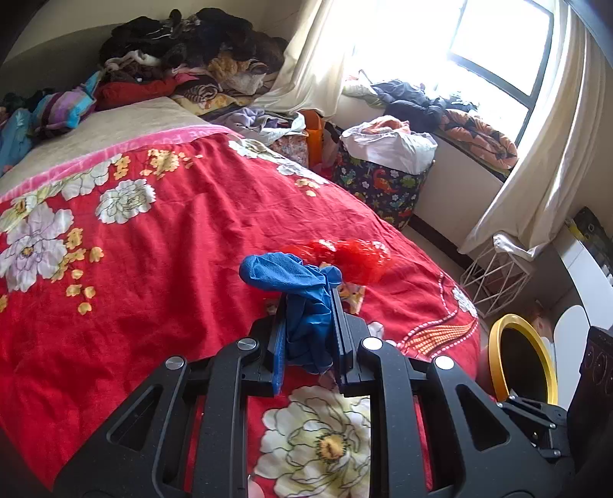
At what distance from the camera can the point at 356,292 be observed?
0.888 ft

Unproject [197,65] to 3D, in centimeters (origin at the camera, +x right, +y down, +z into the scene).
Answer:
(-66.8, -109.4, 102.0)

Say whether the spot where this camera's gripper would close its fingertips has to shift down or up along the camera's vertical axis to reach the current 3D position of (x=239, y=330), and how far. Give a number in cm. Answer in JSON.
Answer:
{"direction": "down", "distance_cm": 4.4}

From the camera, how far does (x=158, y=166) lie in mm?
369

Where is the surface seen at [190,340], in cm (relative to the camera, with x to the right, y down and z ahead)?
(-9.7, 8.1, 16.9)

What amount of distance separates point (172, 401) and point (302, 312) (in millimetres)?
64

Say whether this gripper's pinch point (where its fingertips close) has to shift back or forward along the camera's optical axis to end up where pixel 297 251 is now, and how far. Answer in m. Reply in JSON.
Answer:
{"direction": "forward", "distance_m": 0.109}

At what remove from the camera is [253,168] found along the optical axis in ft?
1.465

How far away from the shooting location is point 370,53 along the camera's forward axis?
1.447 meters

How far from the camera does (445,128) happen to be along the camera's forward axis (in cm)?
113.7

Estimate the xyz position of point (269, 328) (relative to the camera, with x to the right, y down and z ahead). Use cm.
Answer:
(-1.5, 3.4, 9.2)

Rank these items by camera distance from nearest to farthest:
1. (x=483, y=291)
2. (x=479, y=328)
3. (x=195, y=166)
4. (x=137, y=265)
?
(x=137, y=265)
(x=479, y=328)
(x=195, y=166)
(x=483, y=291)

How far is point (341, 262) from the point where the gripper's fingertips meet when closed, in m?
0.108

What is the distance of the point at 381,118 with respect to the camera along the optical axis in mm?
1096

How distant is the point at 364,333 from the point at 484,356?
35.4cm

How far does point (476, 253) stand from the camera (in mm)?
1156

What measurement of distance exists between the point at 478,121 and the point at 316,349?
1.597m

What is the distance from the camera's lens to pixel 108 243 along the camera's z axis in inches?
8.72

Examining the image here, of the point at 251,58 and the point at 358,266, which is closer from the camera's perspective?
the point at 358,266

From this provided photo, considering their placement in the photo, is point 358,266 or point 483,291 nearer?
point 358,266

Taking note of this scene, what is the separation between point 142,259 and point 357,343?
24.9cm

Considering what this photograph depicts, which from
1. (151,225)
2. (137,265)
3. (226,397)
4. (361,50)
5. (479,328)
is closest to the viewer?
(226,397)

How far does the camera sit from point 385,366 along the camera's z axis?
6.6 cm

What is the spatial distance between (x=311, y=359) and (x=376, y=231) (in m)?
0.311

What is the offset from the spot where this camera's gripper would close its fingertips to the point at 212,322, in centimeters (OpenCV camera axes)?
(-8.3, 3.5, 5.9)

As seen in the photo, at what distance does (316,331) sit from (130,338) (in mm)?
182

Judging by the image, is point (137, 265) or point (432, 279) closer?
point (137, 265)
